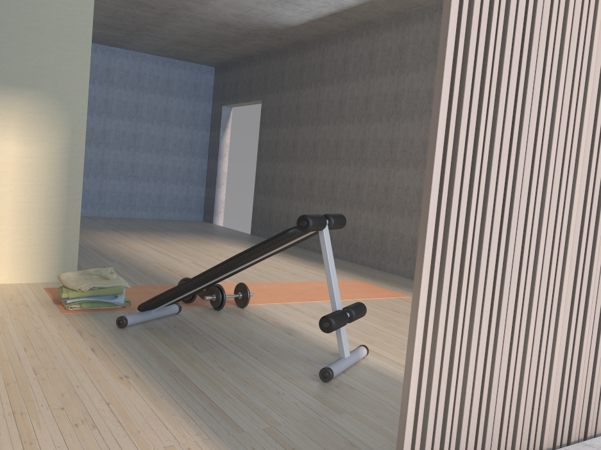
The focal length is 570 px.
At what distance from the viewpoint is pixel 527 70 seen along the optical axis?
1.32 metres

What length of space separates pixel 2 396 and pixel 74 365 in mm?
408

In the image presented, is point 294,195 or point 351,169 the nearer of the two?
point 351,169

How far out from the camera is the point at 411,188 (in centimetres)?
584

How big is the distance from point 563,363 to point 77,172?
3.59 m

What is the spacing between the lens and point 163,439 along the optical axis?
6.29ft

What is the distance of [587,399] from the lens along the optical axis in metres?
1.60

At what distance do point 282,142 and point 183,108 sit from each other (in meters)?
2.73

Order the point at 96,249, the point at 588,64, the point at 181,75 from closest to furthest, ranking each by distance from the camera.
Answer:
the point at 588,64 → the point at 96,249 → the point at 181,75

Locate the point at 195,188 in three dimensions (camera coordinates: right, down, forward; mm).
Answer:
(-1880, -652, 10230)

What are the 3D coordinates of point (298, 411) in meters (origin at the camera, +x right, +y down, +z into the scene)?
(-0.01, 0.73, 2.25)

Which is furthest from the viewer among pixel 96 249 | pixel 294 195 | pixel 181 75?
pixel 181 75

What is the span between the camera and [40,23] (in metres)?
3.91

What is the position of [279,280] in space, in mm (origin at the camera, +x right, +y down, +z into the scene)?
(-188, 493, 5067)

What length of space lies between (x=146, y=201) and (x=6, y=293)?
6.17 meters

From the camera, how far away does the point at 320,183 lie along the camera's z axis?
23.7ft

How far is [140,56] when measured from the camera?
9435 mm

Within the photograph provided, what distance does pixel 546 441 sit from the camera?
1.51 metres

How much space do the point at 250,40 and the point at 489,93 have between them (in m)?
7.06

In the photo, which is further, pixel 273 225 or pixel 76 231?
pixel 273 225

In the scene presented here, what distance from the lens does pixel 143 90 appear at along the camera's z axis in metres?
9.54

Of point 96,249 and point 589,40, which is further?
point 96,249

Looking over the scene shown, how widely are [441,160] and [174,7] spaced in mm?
6167
